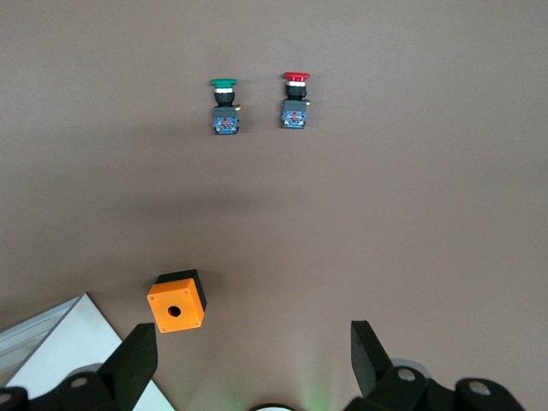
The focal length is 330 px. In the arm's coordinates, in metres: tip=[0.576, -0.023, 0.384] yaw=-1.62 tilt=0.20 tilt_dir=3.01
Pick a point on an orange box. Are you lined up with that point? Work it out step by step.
Orange box: pixel (175, 297)
Going straight down, the gripper lands at: (270, 167)
Gap right in the picture ≈ -0.158 m
Gap up in the picture ≈ -0.202 m
Picture right, in the arm's axes = (cos(yaw), sin(yaw)) = (cos(-1.62), sin(-1.62)) = (-0.049, -0.999)
Picture up, in the arm's axes = (-sin(yaw), cos(yaw)) = (0.999, -0.049)
Move = gap right · picture right + gap up · picture up = -0.158 · (-0.049, -0.999) + (-0.202) · (0.999, -0.049) = (-0.194, 0.168) m
Goal = tip + move = (0.576, -0.023) + (-0.194, 0.168) = (0.382, 0.145) m
Length of the move = √((-0.194)² + 0.168²) = 0.257 m
Lined up (within 0.02 m)? 0.257 ≥ 0.02, so no
